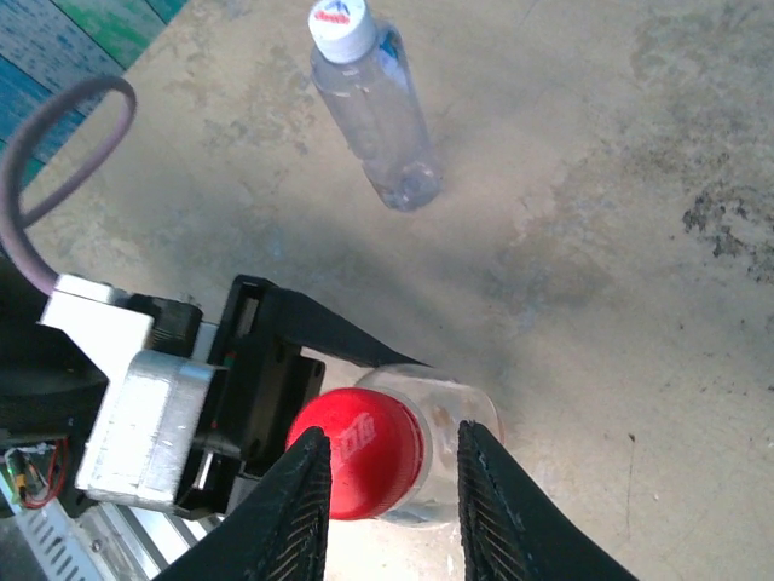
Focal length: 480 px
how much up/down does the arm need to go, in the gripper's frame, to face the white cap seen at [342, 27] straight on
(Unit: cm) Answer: Looks like 7.9 centimetres up.
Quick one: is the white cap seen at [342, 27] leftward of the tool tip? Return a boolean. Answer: True
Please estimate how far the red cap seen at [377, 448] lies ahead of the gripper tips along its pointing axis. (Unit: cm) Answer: 0.9 centimetres.
